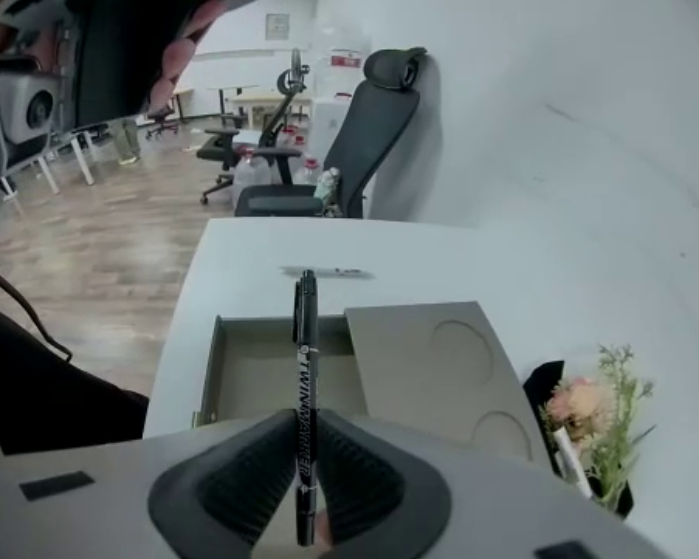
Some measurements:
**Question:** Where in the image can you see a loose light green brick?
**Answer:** no loose light green brick visible

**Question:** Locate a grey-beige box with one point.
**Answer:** (248, 364)

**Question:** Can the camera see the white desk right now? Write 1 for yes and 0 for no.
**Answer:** 1

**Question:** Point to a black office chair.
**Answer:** (368, 118)

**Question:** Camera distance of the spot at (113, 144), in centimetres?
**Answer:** 194.4 cm

